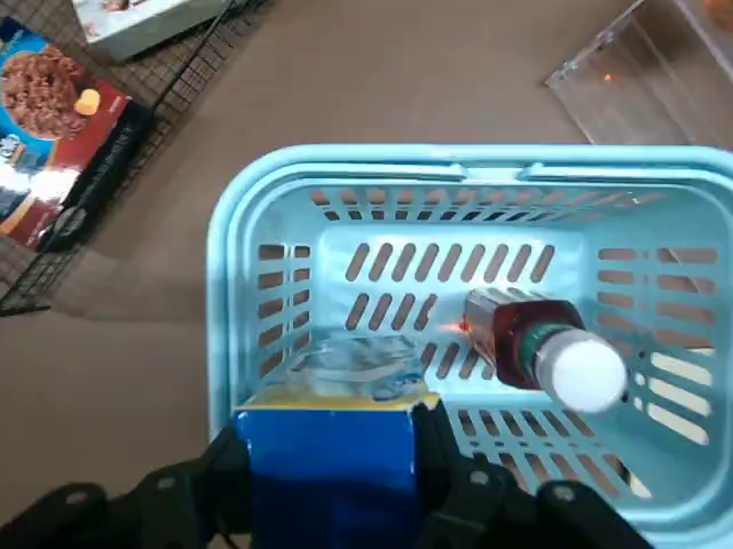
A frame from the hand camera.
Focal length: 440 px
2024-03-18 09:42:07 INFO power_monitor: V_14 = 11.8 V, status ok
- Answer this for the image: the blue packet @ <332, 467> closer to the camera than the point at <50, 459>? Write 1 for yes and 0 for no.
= 1
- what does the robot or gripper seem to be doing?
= it seems to be moving a blue package into or out of a plastic basket.
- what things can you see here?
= a light blue basket, a bottle with a white cap, a blue package in the gripper, a wire basket with boxes, a clear plastic container
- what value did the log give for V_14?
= 11.8 V
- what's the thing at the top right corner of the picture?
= it's a clear, see-through plastic container.
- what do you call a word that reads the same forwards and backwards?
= a palindrome
